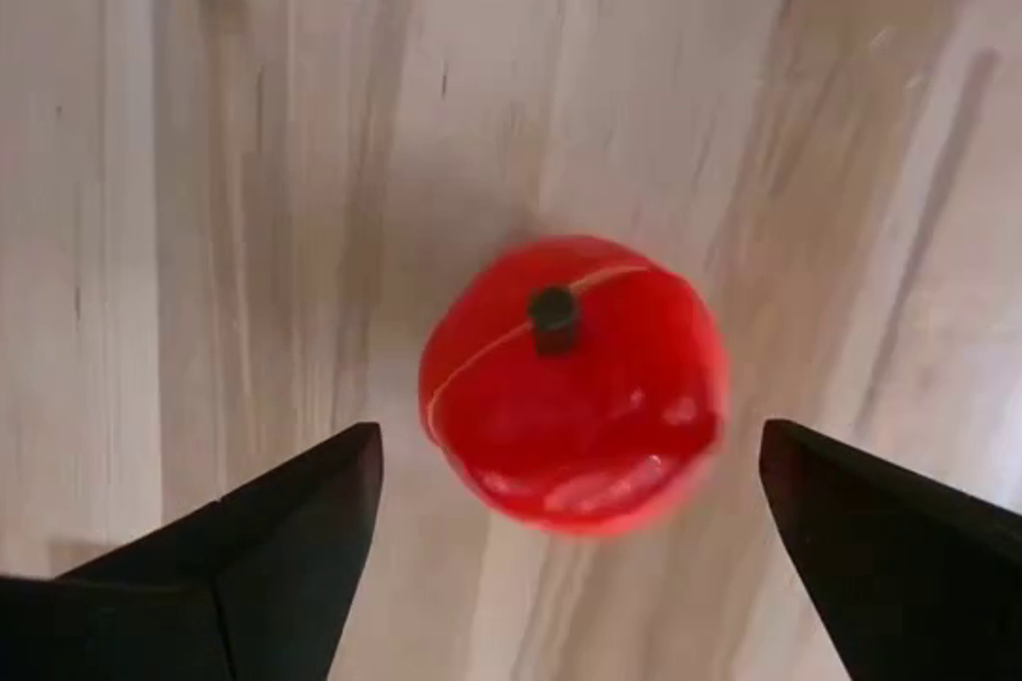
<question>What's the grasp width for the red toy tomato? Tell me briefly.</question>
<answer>A gripper closing on the red toy tomato needs an opening of about 5.3 cm.</answer>
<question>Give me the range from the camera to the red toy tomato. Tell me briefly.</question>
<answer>From the lens, the red toy tomato is about 9.7 cm away.</answer>
